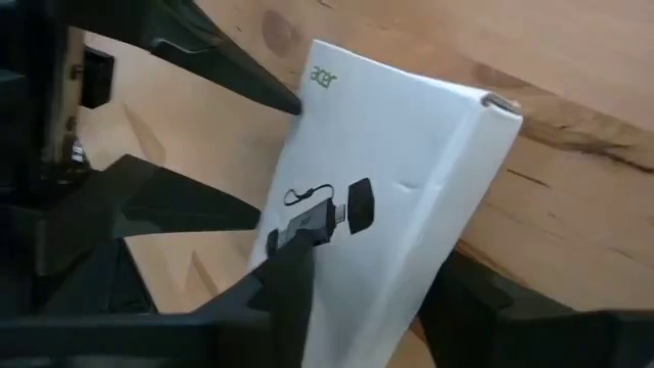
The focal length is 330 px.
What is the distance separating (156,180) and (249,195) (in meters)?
0.051

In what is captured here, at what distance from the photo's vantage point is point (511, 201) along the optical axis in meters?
0.092

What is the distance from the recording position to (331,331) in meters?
0.094

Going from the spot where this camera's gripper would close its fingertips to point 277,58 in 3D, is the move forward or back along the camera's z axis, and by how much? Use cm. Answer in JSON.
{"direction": "forward", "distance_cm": 4.8}

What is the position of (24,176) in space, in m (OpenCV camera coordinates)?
(-0.096, -0.003, 0.102)

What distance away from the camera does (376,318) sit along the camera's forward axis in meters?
0.081

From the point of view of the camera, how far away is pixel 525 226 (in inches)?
3.53

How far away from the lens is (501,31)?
9.1cm

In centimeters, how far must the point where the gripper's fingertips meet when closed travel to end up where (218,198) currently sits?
7.3

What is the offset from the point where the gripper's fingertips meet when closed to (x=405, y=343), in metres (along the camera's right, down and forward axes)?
(0.016, 0.038, 0.009)

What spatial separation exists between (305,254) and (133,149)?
285mm

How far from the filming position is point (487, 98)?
0.064 meters

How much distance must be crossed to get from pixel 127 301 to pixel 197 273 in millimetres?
135

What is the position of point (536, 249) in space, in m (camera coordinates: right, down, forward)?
(0.055, 0.017, 0.088)

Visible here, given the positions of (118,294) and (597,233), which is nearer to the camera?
(597,233)

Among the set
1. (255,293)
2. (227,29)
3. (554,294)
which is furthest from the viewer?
(227,29)

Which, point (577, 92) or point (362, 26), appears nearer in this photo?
point (577, 92)

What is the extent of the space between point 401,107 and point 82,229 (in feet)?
0.393

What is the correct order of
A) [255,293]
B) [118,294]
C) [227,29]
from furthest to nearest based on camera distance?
[118,294] > [227,29] > [255,293]

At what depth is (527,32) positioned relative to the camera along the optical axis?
0.087 metres

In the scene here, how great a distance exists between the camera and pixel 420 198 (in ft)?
0.236

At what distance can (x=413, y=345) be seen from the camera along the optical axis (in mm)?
116

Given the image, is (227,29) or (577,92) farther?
(227,29)

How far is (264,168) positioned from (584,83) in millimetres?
132

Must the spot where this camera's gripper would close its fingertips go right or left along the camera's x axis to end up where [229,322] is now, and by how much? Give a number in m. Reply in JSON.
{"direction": "left", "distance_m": 0.023}

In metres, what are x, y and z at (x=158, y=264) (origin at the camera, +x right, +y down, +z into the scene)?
(-0.146, 0.067, 0.277)

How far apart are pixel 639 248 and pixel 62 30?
0.165 metres
